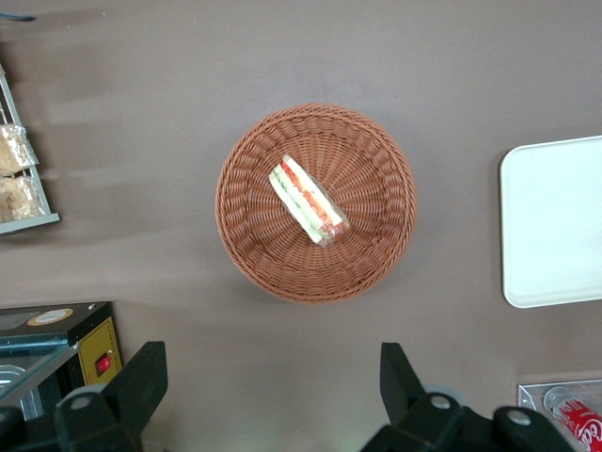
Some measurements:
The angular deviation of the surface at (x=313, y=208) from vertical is 50°.
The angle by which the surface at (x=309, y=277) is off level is 44°.
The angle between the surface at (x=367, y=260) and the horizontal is 49°.
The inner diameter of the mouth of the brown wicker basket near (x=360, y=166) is 27.5cm.
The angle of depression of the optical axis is 79°.
